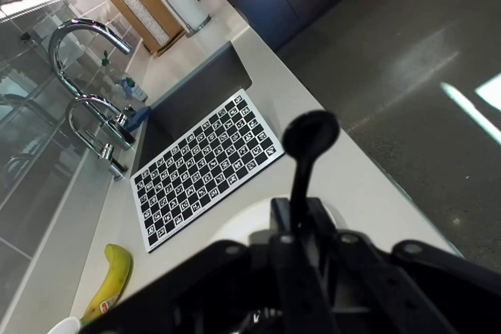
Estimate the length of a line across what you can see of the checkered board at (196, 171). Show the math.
Actual size ≈ 29.7 cm
Edges: (138, 214), (264, 121)
Apparent size = √((264 - 138)² + (214 - 121)²) = 157 px
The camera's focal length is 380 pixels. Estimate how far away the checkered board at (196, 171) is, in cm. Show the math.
Depth = focal length × actual size / apparent size = 380 × 29.7 / 157 = 71.9 cm
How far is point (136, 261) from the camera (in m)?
0.681
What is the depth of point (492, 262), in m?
1.232
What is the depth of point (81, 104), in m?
1.197
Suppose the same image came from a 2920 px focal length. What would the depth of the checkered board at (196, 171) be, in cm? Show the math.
Depth = focal length × actual size / apparent size = 2920 × 29.7 / 157 = 552.4 cm
